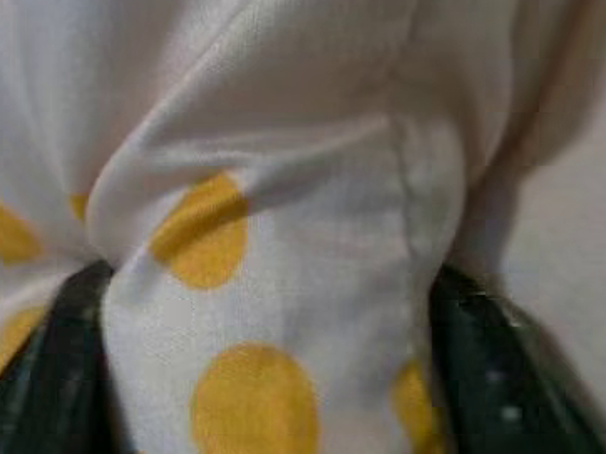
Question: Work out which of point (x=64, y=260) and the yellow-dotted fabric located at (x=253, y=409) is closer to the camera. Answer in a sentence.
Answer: Measured from the camera, the closer of point (x=64, y=260) and the yellow-dotted fabric located at (x=253, y=409) is the yellow-dotted fabric located at (x=253, y=409).

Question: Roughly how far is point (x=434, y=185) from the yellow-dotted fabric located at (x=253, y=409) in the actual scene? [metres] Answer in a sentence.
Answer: As the crow flies, point (x=434, y=185) to the yellow-dotted fabric located at (x=253, y=409) is 0.036 metres.

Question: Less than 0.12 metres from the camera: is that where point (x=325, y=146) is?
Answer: yep

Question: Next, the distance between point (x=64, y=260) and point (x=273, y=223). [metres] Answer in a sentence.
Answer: The segment joining point (x=64, y=260) and point (x=273, y=223) has a length of 0.041 metres.

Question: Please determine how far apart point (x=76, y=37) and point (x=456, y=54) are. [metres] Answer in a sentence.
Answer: The actual distance between point (x=76, y=37) and point (x=456, y=54) is close to 0.046 metres.

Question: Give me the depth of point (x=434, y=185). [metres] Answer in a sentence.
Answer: Seen from the camera, point (x=434, y=185) lies at a depth of 0.090 metres.

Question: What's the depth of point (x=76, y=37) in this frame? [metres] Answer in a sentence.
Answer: The distance between the lens and point (x=76, y=37) is 0.076 metres.

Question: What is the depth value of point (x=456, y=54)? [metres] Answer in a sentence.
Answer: Point (x=456, y=54) appears at a camera distance of 0.085 metres.

